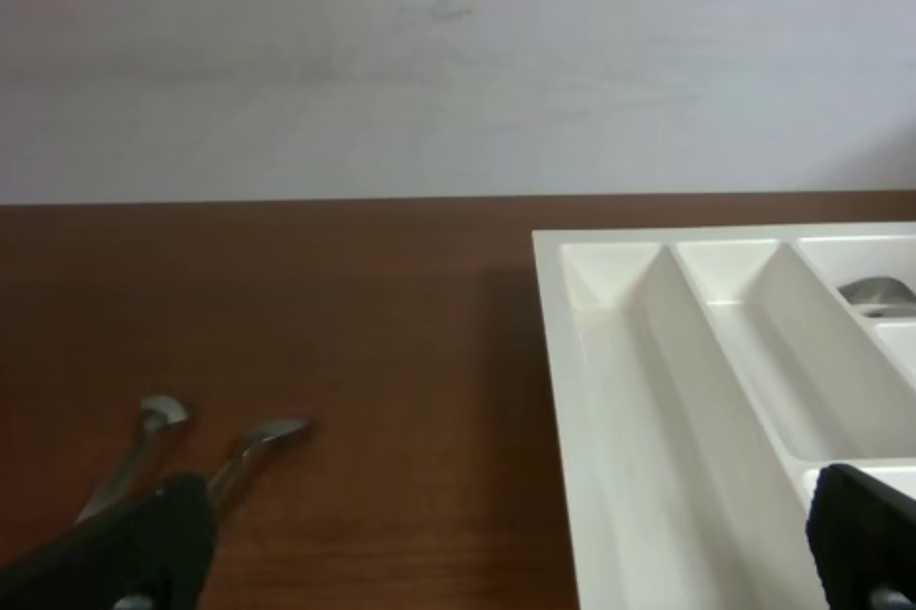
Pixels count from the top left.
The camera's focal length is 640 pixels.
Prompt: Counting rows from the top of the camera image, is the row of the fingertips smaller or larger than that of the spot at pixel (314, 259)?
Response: larger

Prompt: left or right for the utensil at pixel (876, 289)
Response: right

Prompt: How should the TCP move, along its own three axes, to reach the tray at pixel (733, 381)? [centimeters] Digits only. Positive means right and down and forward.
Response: (10.7, 10.9, 18.6)

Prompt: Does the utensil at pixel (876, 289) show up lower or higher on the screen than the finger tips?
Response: higher

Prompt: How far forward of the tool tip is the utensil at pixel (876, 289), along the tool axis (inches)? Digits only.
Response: 12.6

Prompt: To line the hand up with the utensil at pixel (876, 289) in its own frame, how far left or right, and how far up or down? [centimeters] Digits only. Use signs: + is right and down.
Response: (25.0, 12.7)

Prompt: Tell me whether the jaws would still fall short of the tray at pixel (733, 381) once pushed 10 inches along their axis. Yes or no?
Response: no

